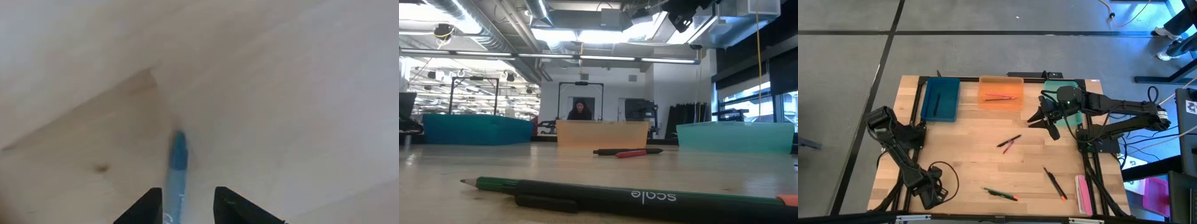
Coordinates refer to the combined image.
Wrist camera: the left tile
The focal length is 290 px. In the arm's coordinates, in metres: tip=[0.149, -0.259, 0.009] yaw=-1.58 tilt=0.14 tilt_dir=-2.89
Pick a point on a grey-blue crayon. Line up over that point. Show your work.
Grey-blue crayon: pixel (173, 203)
Spot straight below the gripper: (181, 177)
Error right in the image ≈ -0.003 m
Error up in the image ≈ -0.014 m
Image right, in the arm's axes = (cos(yaw), sin(yaw)) = (cos(-1.58), sin(-1.58)) = (-0.009, -1.000)
Image up, in the arm's axes = (-sin(yaw), cos(yaw)) = (1.000, -0.009)
Move = error right × image right + error up × image up = -0.003 × (-0.009, -1.000) + (-0.014) × (1.000, -0.009) = (-0.014, 0.003) m
Goal = tip + move = (0.149, -0.259) + (-0.014, 0.003) = (0.135, -0.256) m
Distance to move = √((-0.014)² + 0.003²) = 0.014 m
Lined up before moving (within 0.02 m)? 0.014 < 0.02, so yes
